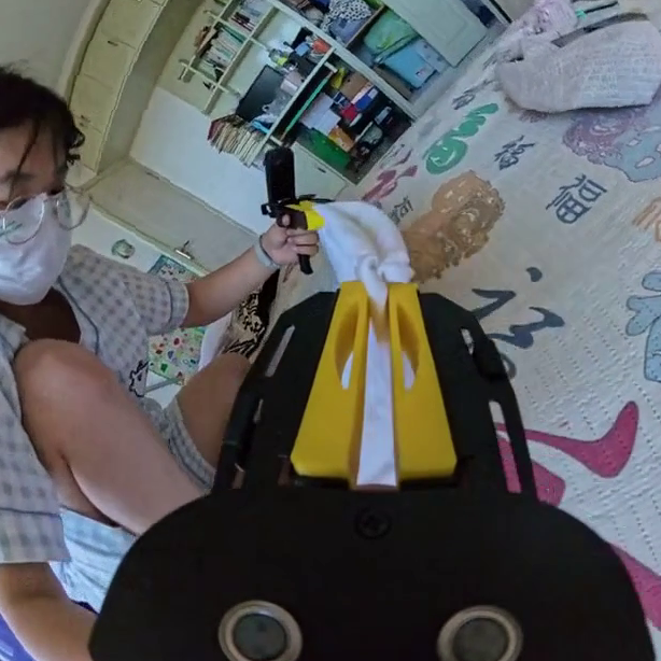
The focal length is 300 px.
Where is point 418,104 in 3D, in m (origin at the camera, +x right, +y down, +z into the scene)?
(0.560, -1.539, 1.634)

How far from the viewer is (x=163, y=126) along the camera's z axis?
2.203 m

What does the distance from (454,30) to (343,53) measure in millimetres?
749

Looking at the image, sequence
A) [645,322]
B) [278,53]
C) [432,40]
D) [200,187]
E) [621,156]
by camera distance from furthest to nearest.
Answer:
[200,187] > [278,53] > [432,40] > [621,156] > [645,322]

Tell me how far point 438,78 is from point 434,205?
1.929 meters

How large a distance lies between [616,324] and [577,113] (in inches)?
10.93

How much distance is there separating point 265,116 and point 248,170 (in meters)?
0.729

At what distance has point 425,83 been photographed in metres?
1.600

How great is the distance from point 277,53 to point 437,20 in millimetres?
1203

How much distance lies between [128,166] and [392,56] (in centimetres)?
261.0

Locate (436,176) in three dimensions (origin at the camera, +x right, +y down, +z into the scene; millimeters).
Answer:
(169, -251, 428)

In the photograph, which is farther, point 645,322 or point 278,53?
point 278,53

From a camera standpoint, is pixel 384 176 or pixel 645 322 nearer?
pixel 645 322

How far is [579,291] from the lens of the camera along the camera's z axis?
0.565 feet

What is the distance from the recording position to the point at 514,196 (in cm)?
26.5

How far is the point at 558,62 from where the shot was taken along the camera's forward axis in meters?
0.185

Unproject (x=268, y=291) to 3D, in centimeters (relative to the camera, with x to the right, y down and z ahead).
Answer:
(-20.0, -12.2, 95.6)

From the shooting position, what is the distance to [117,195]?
217.8cm

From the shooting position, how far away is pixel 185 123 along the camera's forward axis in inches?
86.37

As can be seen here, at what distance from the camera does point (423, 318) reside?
0.094 meters

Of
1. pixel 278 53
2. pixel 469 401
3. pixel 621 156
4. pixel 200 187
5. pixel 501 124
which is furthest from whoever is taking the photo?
pixel 200 187

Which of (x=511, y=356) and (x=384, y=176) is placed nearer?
(x=511, y=356)

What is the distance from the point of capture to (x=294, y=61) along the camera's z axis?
162.9cm
